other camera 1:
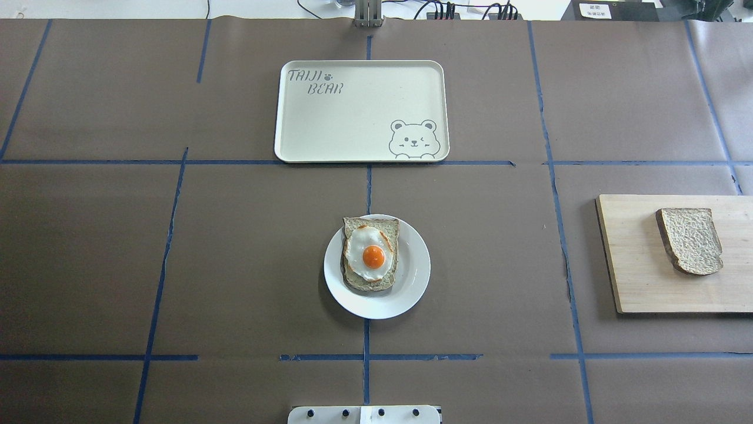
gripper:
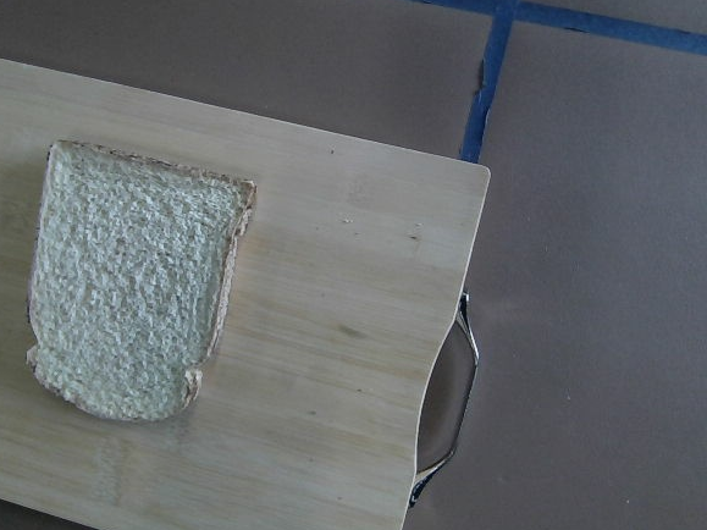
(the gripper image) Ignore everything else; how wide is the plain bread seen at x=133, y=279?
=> Around 107 mm, I'd say.
